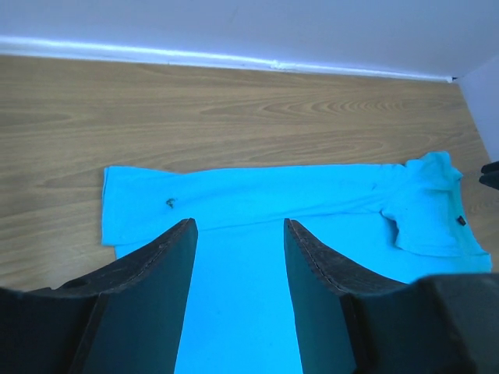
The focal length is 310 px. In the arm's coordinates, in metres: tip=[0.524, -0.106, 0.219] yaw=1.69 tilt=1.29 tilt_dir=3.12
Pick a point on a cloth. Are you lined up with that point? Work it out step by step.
Cloth: at (387, 216)
Where the gripper would land if lowered straight down: (163, 270)
Error right in the image: about 0.334 m
Error up in the image: about 0.098 m
Image right, in the arm's axes = (cos(yaw), sin(yaw)) = (cos(1.69), sin(1.69)) = (-0.119, 0.993)
Image up, in the arm's axes = (-sin(yaw), cos(yaw)) = (-0.993, -0.119)
Move = error right * image right + error up * image up = 0.334 * (-0.119, 0.993) + 0.098 * (-0.993, -0.119) = (-0.137, 0.320) m
Goal = tip + move = (0.524, -0.106) + (-0.137, 0.320) = (0.387, 0.214) m
Length of the move = sqrt((-0.137)^2 + 0.320^2) = 0.348 m
Lined up (within 0.02 m)? 0.348 >= 0.02, so no
